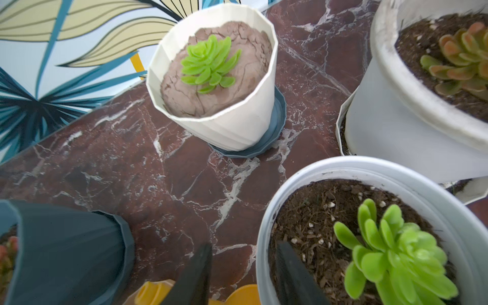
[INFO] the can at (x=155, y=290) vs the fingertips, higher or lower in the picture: Lower
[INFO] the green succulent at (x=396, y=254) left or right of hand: Right
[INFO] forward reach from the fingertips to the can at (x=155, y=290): 15 mm
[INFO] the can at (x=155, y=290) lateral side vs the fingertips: Left
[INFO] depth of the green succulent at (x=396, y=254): 102 mm
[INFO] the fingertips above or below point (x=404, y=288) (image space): Above
